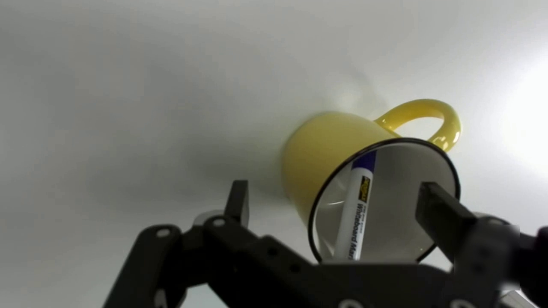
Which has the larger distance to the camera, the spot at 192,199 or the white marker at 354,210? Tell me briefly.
The spot at 192,199, by depth.

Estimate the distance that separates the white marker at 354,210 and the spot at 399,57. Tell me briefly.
13.3 centimeters or so.

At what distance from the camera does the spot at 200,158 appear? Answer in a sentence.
Its depth is about 23.5 centimeters.

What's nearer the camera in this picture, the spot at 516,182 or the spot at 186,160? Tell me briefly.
The spot at 186,160.

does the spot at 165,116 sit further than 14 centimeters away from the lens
yes

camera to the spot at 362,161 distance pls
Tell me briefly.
Roughly 20.6 centimeters.

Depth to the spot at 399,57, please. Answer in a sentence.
The camera is 24.4 centimeters from the spot at 399,57.

